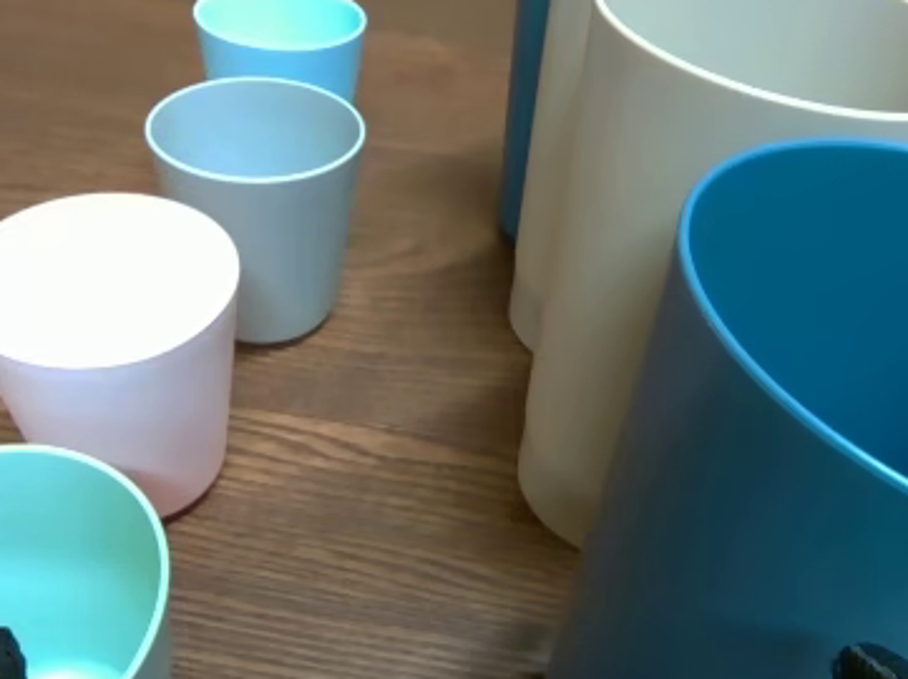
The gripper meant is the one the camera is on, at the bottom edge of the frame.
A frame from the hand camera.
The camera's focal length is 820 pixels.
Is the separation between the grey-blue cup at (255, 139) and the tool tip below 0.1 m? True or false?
false
